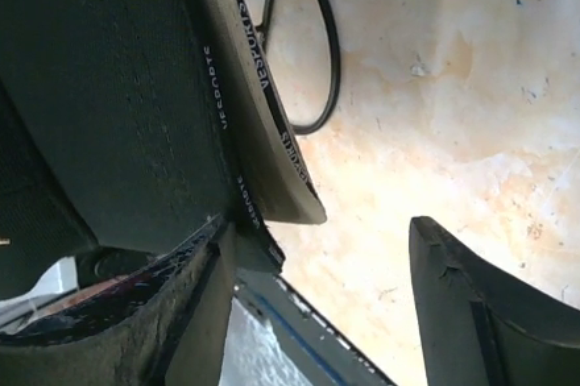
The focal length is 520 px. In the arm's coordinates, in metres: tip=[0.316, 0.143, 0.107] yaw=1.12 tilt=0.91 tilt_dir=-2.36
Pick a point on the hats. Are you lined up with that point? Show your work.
Hats: at (78, 28)
Spot straight below the gripper: (524, 112)
Error right in the image ≈ -0.058 m
Error up in the image ≈ 0.050 m
Image right, in the arm's axes = (cos(yaw), sin(yaw)) = (cos(1.12), sin(1.12)) = (0.436, 0.900)
Image up, in the arm's axes = (-sin(yaw), cos(yaw)) = (-0.900, 0.436)
Move = error right × image right + error up × image up = -0.058 × (0.436, 0.900) + 0.050 × (-0.900, 0.436) = (-0.070, -0.030) m
Target = tip + move = (0.316, 0.143) + (-0.070, -0.030) = (0.246, 0.113) m
Distance to move = √((-0.070)² + (-0.030)²) = 0.076 m
Lined up (within 0.02 m)? 0.076 ≥ 0.02, so no
